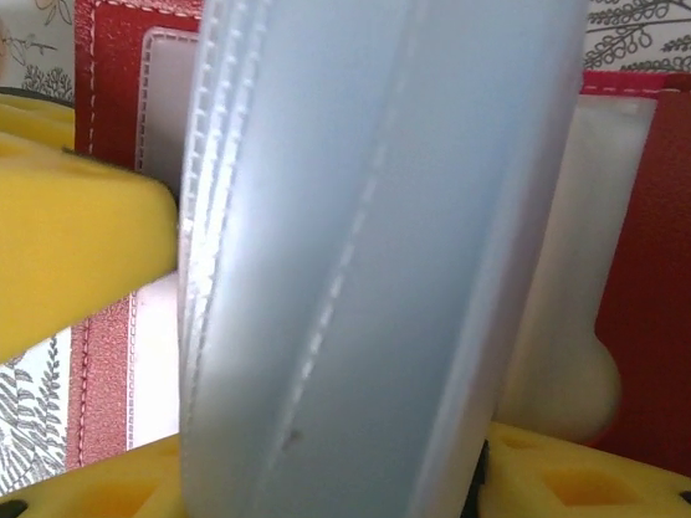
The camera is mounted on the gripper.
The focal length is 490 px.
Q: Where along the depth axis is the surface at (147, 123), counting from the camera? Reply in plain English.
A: 9.1 centimetres.
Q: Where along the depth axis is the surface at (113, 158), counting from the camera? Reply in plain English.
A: 9.6 centimetres.
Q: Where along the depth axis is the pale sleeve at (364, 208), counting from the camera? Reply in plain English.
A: 4.9 centimetres.
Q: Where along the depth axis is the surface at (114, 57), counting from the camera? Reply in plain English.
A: 9.0 centimetres.
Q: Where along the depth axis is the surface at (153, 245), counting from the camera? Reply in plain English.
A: 8.2 centimetres.
